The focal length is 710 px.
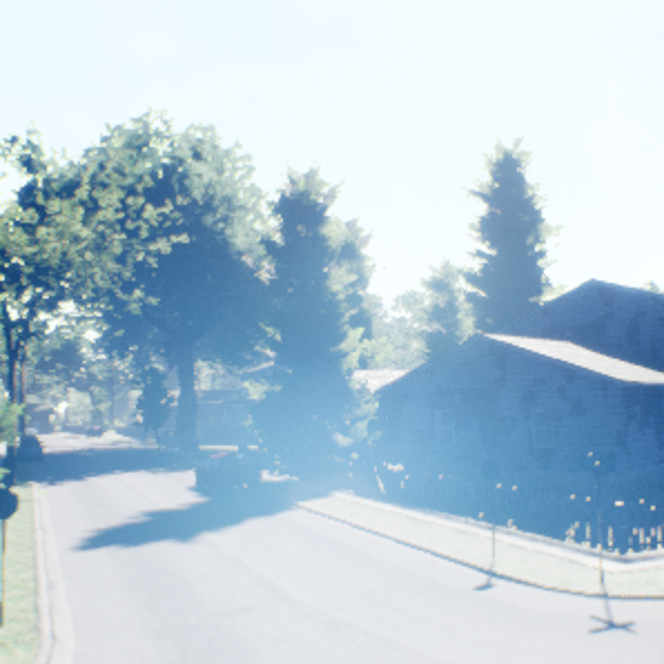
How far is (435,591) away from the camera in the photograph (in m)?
14.0

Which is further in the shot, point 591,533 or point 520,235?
point 520,235

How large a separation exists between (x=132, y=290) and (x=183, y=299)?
438cm

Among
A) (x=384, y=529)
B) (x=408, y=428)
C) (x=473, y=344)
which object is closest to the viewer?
(x=384, y=529)

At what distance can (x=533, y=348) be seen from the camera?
28624 mm

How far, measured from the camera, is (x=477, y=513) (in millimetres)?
21952

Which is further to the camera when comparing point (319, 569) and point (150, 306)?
point (150, 306)

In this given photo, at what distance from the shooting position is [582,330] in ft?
123

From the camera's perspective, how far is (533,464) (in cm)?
2807

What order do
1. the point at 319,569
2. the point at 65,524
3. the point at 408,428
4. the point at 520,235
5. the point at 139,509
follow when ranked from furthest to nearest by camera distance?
the point at 520,235 → the point at 408,428 → the point at 139,509 → the point at 65,524 → the point at 319,569

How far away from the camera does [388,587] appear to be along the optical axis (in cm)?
1449

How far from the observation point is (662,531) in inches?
669

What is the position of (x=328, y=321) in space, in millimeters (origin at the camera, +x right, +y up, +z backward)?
(-26, 382, -34974)

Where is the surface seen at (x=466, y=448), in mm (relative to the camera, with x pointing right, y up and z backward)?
(5982, -5187, -30583)

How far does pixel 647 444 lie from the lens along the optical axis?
2839 centimetres

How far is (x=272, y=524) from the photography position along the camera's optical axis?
22915 millimetres

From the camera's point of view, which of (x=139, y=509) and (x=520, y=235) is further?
(x=520, y=235)

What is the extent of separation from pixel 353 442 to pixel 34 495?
48.2ft

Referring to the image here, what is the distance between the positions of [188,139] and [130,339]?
21625 mm

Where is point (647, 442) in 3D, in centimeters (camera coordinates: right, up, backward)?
(1308, -462, -2840)

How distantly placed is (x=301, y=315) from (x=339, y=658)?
25723 millimetres

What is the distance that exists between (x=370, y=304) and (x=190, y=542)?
153 feet

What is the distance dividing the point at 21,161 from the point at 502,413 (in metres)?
51.3
